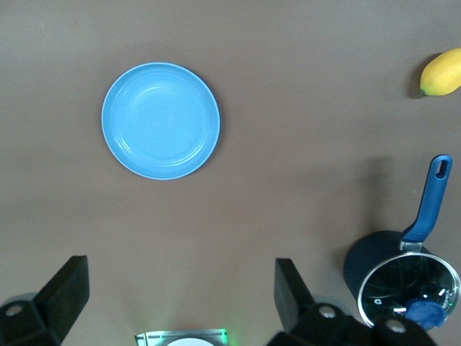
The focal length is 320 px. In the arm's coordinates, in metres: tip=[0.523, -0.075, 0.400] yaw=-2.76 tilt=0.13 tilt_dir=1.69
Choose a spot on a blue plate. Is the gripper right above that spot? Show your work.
Blue plate: pixel (160, 115)
Spot straight below the gripper: (204, 129)
Gap right in the image ≈ -0.075 m
Gap up in the image ≈ 0.025 m
Image right, in the arm's axes = (cos(yaw), sin(yaw)) = (cos(-2.76), sin(-2.76)) = (-0.928, -0.372)
Image up, in the arm's axes = (-sin(yaw), cos(yaw)) = (0.372, -0.928)
Move = gap right × image right + gap up × image up = -0.075 × (-0.928, -0.372) + 0.025 × (0.372, -0.928) = (0.079, 0.005) m
New position = tip + move = (0.523, -0.075) + (0.079, 0.005) = (0.602, -0.070) m
Length of the move = √(0.079² + 0.005²) = 0.079 m
Lined up (within 0.02 m)? 0.079 ≥ 0.02, so no
